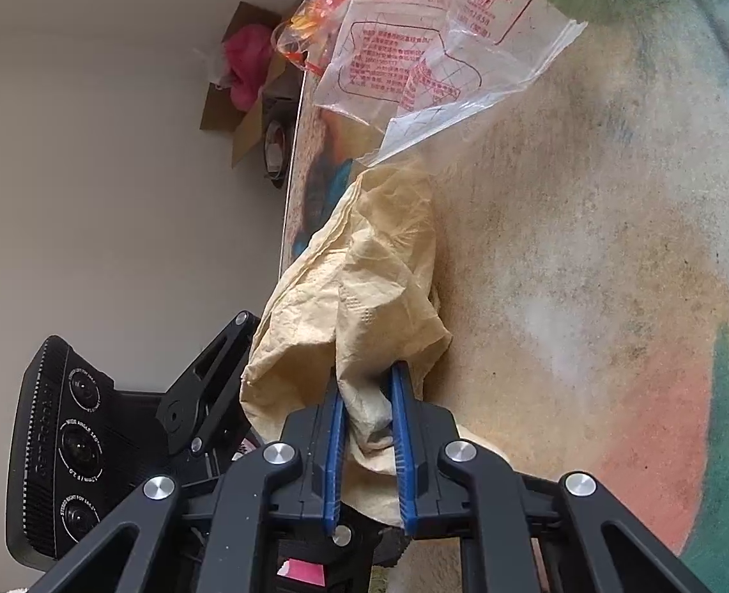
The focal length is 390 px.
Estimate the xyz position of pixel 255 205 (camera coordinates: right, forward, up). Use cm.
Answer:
(-40.1, 138.2, 33.3)

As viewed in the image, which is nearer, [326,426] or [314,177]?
[326,426]

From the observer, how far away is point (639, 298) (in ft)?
0.24

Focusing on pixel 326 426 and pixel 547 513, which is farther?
pixel 326 426

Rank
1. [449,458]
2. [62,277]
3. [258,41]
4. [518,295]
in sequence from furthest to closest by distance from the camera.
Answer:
[62,277], [258,41], [518,295], [449,458]

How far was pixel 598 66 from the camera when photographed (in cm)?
7.8

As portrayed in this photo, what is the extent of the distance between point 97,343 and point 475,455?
4.842 ft

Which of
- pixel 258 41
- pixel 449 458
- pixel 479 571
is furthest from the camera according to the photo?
pixel 258 41

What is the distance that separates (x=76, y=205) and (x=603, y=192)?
4.836 ft

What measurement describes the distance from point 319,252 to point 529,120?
0.08 metres

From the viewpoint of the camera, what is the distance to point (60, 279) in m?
1.07

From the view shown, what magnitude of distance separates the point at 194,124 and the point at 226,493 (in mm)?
1466

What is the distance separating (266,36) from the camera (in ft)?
3.13

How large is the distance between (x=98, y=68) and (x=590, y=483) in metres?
1.62

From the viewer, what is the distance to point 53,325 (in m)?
1.07

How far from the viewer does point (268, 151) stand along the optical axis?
1170 millimetres

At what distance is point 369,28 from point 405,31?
20 mm

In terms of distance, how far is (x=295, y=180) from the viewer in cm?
26.6

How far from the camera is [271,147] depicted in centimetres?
116.1

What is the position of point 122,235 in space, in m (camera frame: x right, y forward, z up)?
(-0.842, 1.176, 0.207)

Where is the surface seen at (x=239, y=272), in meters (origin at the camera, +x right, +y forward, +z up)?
(-0.457, 1.396, 0.085)

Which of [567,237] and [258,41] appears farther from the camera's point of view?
[258,41]

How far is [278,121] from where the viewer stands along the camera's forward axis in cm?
109.7
